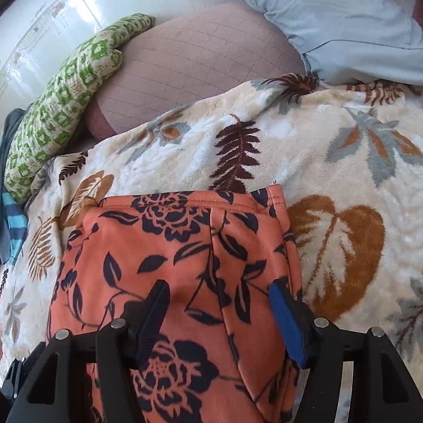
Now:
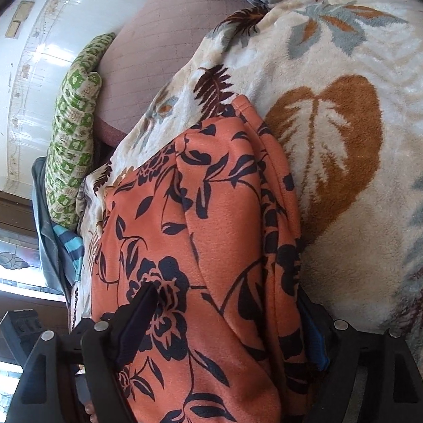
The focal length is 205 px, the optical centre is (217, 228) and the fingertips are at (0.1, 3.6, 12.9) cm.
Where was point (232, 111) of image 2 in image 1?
[264, 196]
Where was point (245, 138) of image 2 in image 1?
[284, 253]
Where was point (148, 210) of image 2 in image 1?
[157, 271]
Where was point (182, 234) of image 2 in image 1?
[217, 329]
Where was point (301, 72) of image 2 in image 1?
[330, 180]
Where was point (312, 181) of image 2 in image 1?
[312, 293]
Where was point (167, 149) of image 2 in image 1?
[196, 213]
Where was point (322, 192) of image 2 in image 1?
[317, 305]
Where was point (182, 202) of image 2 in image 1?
[219, 295]
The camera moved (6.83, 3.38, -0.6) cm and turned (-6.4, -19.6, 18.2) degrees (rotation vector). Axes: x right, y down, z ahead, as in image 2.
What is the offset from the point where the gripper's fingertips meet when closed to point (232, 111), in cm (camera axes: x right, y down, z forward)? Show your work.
In image 1: (264, 196)
Lens distortion: noticeable, but triangulation still works here
With the camera's turn undone = (264, 196) rotated by (6.4, 19.6, -18.2) degrees = (330, 138)
Shift in x = 330 - 232 = 98 px
Pixels from centre = 330 - 217 = 113 px
Depth = (focal length × move right - pixels from centre × move ahead) / shift = (205 × 6.83 - 113 × (-0.6)) / 98 = (1400.15 - (-67.8)) / 98 = 1467.95 / 98 = 15.0 cm
Right of the camera ≈ 1.2 cm
Down from the camera ≈ -9.8 cm
Offset = (right, down, depth) - fingertips = (1.2, -9.8, 15.0) - (0.1, 3.6, 12.9) = (1.1, -13.4, 2.1) cm
Between the fingers? no
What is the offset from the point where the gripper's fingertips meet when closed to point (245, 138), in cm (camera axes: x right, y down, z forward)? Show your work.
In image 1: (284, 253)
Lens distortion: small
With the camera's turn undone = (284, 253) rotated by (6.4, 19.6, -18.2) degrees = (376, 194)
Shift in x = 376 - 245 = 131 px
Pixels from centre = 376 - 217 = 159 px
Depth = (focal length × move right - pixels from centre × move ahead) / shift = (205 × 6.83 - 159 × (-0.6)) / 131 = (1400.15 - (-95.4)) / 131 = 1495.55 / 131 = 11.4 cm
Right of the camera ≈ 1.7 cm
Down from the camera ≈ -5.5 cm
Offset = (right, down, depth) - fingertips = (1.7, -5.5, 11.4) - (0.1, 3.6, 12.9) = (1.6, -9.1, -1.5) cm
Between the fingers? no
